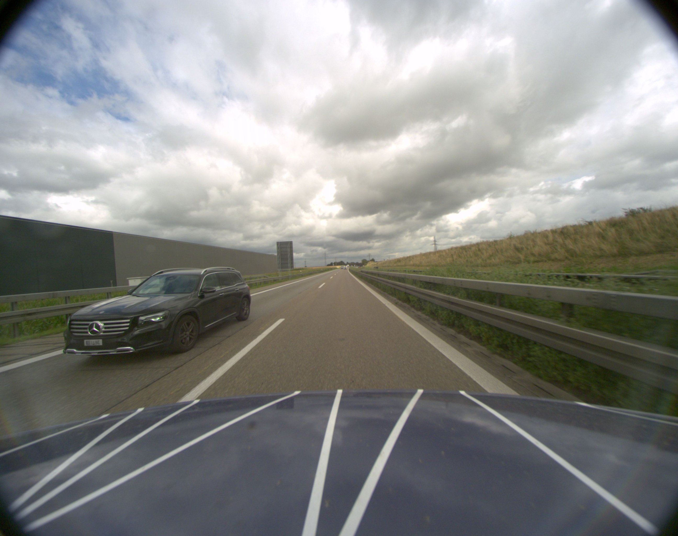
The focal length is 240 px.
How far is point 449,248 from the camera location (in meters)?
62.8

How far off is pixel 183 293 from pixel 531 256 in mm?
36580

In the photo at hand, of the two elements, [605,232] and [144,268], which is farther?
[144,268]

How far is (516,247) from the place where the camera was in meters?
35.1

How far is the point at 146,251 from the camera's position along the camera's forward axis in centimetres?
6877

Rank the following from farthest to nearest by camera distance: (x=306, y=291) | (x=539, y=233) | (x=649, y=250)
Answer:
1. (x=539, y=233)
2. (x=649, y=250)
3. (x=306, y=291)

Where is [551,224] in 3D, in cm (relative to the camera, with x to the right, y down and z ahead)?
(2899, -625, 3264)

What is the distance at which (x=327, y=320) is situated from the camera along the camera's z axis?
762 centimetres

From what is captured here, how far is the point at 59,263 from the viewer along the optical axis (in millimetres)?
47966

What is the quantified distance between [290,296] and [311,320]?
7.47 meters

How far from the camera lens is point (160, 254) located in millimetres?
74051

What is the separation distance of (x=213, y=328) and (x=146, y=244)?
82.9 m

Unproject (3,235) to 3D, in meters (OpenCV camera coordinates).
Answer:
(-57.02, -6.02, 40.33)

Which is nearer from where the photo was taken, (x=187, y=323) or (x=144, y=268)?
(x=187, y=323)

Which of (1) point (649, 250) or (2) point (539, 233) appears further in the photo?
(2) point (539, 233)

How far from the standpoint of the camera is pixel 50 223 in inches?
1841

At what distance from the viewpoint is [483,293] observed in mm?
4544

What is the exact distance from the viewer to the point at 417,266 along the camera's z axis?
70.9 meters

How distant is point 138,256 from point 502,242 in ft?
288

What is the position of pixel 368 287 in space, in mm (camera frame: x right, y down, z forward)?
(2220, 1297, 18767)

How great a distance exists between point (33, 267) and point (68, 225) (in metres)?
10.4

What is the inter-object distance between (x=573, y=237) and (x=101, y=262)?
287ft

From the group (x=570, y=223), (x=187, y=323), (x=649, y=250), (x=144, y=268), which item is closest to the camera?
(x=187, y=323)
